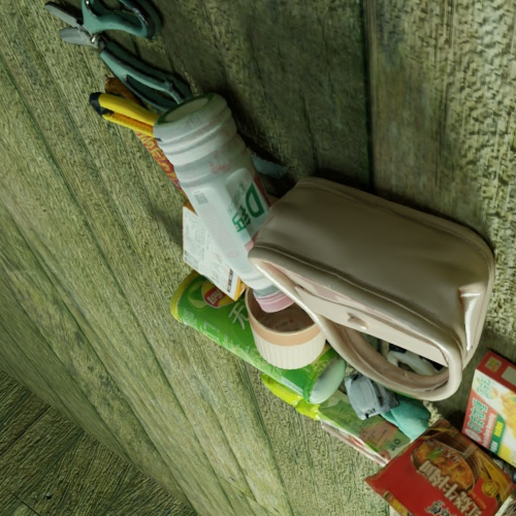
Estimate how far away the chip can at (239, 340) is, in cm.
110.9
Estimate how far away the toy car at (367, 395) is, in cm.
105.3
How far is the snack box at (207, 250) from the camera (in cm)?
96.0
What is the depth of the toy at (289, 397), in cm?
127.3
